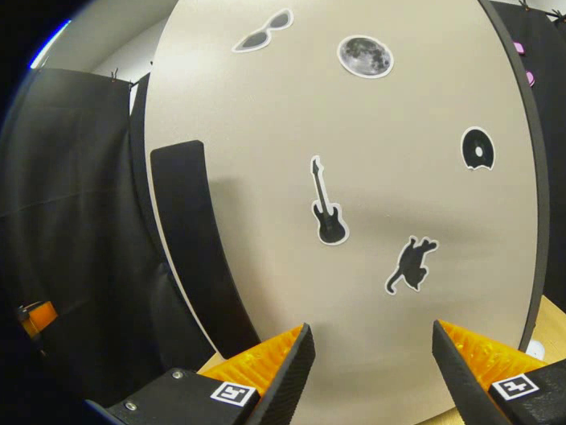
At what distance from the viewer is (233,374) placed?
93 mm

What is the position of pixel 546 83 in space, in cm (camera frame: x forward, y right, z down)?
(42.4, 86.1, -55.0)

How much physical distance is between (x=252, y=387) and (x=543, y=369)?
0.110 m

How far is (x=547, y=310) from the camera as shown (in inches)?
17.45

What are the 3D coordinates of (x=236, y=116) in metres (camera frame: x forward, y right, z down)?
(0.133, -0.029, -0.059)

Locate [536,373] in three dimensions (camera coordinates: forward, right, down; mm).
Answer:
(38, 80, 68)

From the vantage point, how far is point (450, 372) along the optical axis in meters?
0.082

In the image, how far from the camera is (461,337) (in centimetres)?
9.5

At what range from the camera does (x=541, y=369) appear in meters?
0.038

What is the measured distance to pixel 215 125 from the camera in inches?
5.32

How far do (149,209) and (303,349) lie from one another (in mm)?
1130

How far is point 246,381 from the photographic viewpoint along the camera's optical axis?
8.9 cm

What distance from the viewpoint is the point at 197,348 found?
1.038 m

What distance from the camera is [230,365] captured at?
10.1cm
